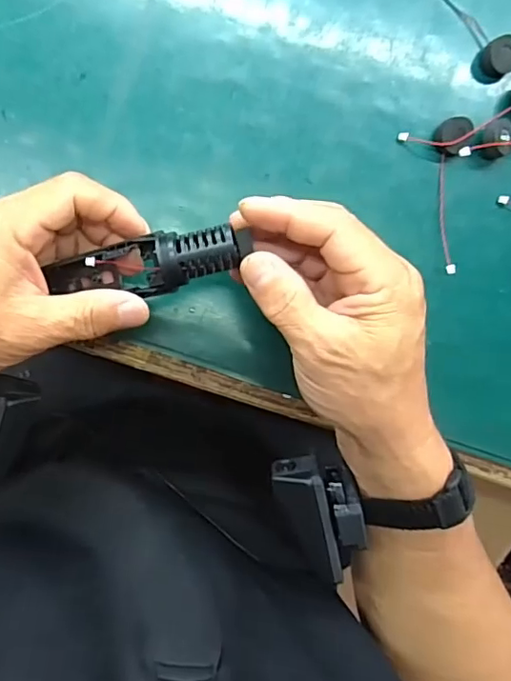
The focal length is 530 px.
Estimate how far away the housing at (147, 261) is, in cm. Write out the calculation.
Opposite edges: (49, 292), (250, 235)
Actual size ≈ 11.2 cm
Size in pixels = √((250 - 49)² + (292 - 235)²) = 209 px
Distance = focal length × actual size / size in pixels = 530 × 11.2 / 209 = 28.4 cm
